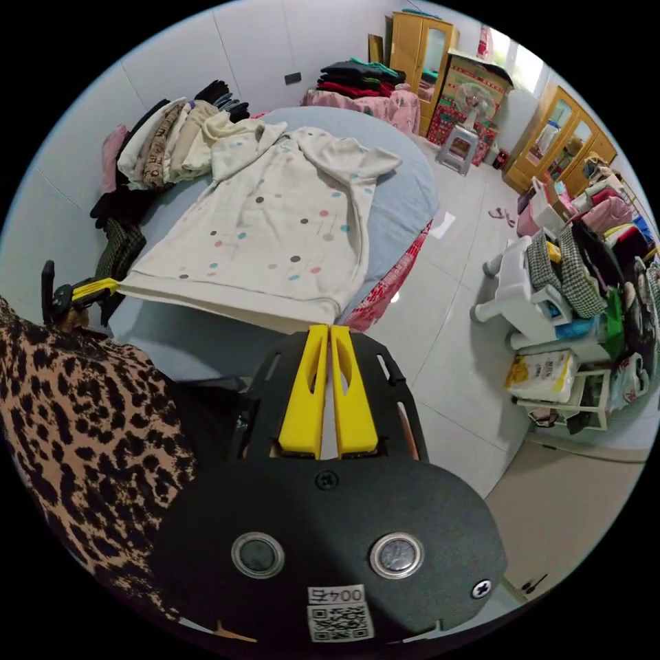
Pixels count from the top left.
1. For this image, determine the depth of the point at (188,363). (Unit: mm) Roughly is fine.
Depth: 376 mm.
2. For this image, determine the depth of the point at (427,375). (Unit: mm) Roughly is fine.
Depth: 1183 mm.
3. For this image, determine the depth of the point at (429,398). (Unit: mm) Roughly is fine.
Depth: 1159 mm.
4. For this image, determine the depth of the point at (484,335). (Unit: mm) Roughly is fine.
Depth: 1199 mm.
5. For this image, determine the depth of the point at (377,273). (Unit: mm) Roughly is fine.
Depth: 382 mm.
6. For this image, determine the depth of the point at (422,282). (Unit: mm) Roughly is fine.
Depth: 1281 mm.
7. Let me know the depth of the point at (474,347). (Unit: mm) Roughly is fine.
Depth: 1192 mm.
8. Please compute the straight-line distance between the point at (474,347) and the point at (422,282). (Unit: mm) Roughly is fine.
Approximately 626 mm.
